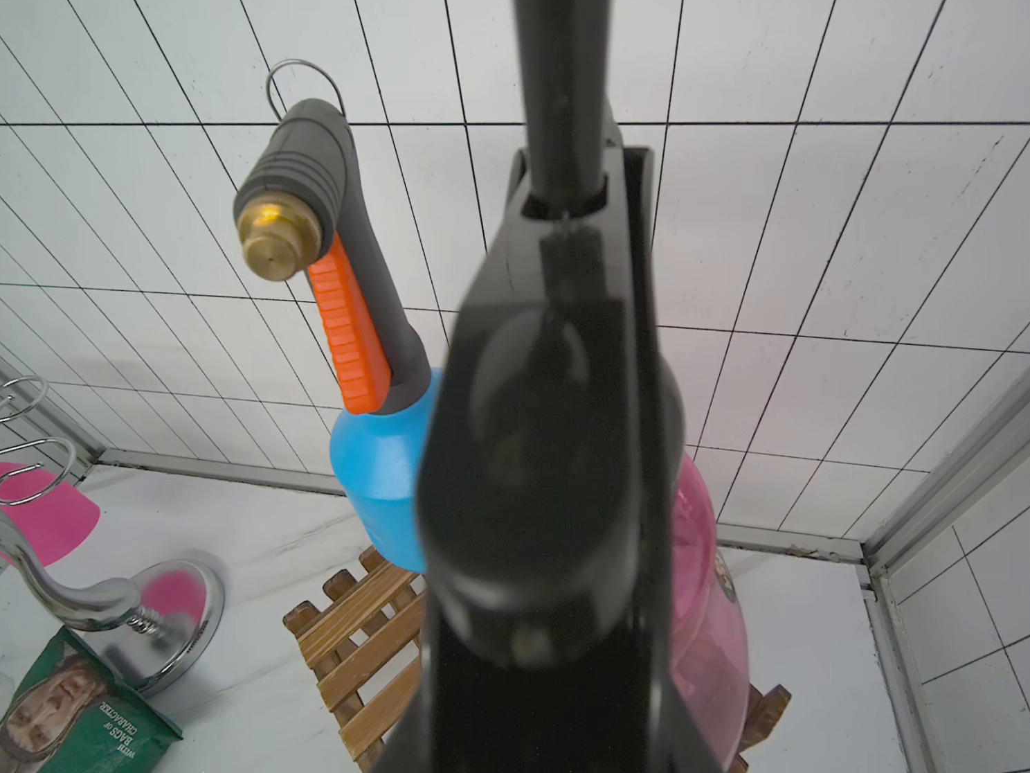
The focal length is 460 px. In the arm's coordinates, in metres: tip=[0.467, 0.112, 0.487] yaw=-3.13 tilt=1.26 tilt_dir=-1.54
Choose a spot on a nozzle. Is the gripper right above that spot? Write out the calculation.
Nozzle: pixel (275, 221)
Where the gripper would land: below the picture
Error right in the picture ≈ -0.074 m
Error up in the picture ≈ 0.089 m
Picture right, in the arm's axes = (cos(yaw), sin(yaw)) = (cos(-3.13), sin(-3.13)) = (-1.000, -0.012)
Picture up, in the arm's axes = (-sin(yaw), cos(yaw)) = (0.012, -1.000)
Move = error right × picture right + error up × picture up = -0.074 × (-1.000, -0.012) + 0.089 × (0.012, -1.000) = (0.075, -0.088) m
Goal = tip + move = (0.467, 0.112) + (0.075, -0.088) = (0.542, 0.024) m
Distance to move = √(0.075² + (-0.088)²) = 0.116 m
Lined up (within 0.02 m)? 0.116 ≥ 0.02, so no
